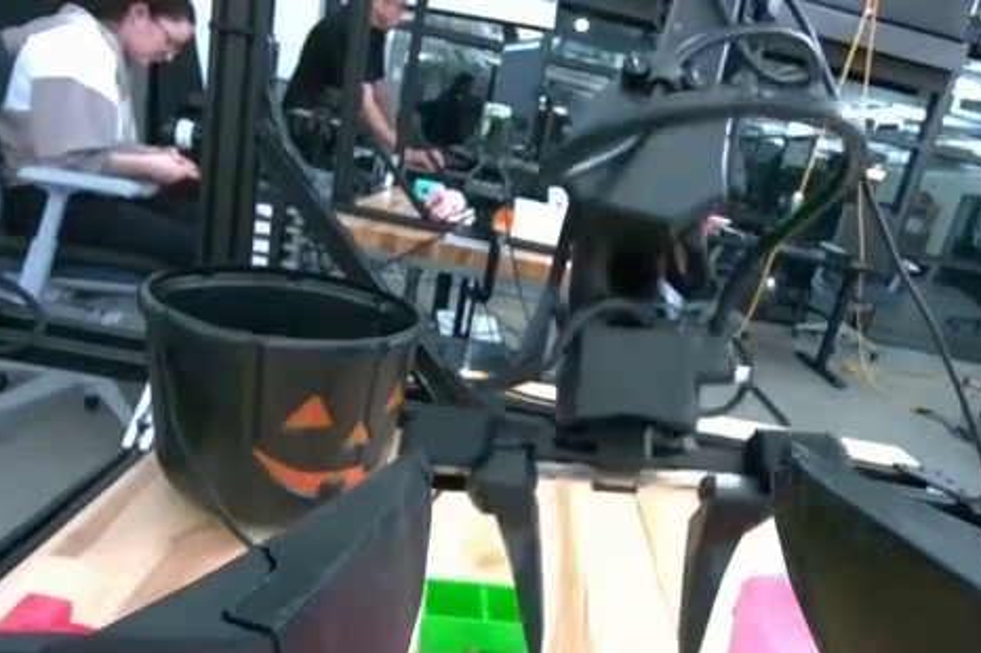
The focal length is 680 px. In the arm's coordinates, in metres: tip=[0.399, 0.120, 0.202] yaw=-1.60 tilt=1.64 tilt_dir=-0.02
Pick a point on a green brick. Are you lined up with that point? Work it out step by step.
Green brick: pixel (474, 624)
Going straight down, the gripper lands: below the picture
Offset right in the picture: about -0.022 m
Offset up in the picture: about 0.189 m
Picture right, in the arm's axes = (cos(yaw), sin(yaw)) = (cos(-1.60), sin(-1.60)) = (-0.029, -1.000)
Picture up, in the arm's axes = (-sin(yaw), cos(yaw)) = (1.000, -0.029)
Move = offset right * picture right + offset up * picture up = -0.022 * (-0.029, -1.000) + 0.189 * (1.000, -0.029) = (0.190, 0.017) m
Goal = tip + move = (0.399, 0.120) + (0.190, 0.017) = (0.589, 0.137) m
Distance to move = sqrt(0.190^2 + 0.017^2) = 0.191 m
Lined up (within 0.02 m)? 0.191 >= 0.02, so no
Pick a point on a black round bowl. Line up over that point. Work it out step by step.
Black round bowl: pixel (278, 390)
Going straight down, the gripper lands: below the picture
Offset right in the picture: about -0.149 m
Offset up in the picture: about 0.258 m
Picture right, in the arm's axes = (cos(yaw), sin(yaw)) = (cos(-1.60), sin(-1.60)) = (-0.029, -1.000)
Picture up, in the arm's axes = (-sin(yaw), cos(yaw)) = (1.000, -0.029)
Move = offset right * picture right + offset up * picture up = -0.149 * (-0.029, -1.000) + 0.258 * (1.000, -0.029) = (0.262, 0.142) m
Goal = tip + move = (0.399, 0.120) + (0.262, 0.142) = (0.661, 0.262) m
Distance to move = sqrt(0.262^2 + 0.142^2) = 0.298 m
Lined up already (within 0.02 m)? 0.298 >= 0.02, so no
